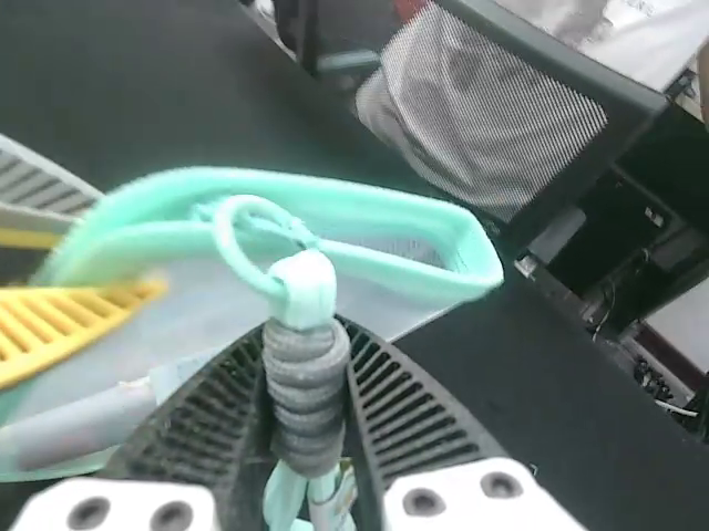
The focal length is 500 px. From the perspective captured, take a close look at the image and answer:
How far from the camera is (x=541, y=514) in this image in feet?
0.23

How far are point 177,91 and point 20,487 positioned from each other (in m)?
0.34

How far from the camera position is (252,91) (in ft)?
1.59

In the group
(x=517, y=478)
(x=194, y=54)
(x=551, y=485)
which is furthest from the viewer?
(x=194, y=54)

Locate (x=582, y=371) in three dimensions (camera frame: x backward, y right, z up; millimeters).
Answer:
(-417, 176, -88)

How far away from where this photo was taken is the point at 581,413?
0.39 meters

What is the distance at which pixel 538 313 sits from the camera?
1.445 feet

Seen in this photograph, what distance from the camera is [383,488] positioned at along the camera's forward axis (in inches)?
3.15

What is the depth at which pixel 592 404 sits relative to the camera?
1.308ft

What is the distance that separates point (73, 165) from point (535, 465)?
38.8 centimetres

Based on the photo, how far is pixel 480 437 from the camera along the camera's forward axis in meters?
0.09

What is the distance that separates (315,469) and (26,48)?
461mm

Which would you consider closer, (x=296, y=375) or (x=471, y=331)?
(x=296, y=375)

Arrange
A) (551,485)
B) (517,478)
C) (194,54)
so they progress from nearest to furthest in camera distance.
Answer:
1. (517,478)
2. (551,485)
3. (194,54)

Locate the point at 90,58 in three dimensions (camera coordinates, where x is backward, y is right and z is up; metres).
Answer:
(-0.432, -0.241, 0.180)

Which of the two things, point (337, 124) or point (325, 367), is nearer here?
point (325, 367)

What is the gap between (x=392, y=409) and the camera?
96mm

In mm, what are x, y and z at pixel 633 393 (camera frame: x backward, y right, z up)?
(-422, 222, -107)

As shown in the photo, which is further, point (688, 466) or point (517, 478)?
point (688, 466)

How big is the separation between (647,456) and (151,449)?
1.343 ft

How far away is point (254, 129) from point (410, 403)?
0.40 metres

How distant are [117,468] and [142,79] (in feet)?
1.44

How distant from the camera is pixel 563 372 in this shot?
40.8cm
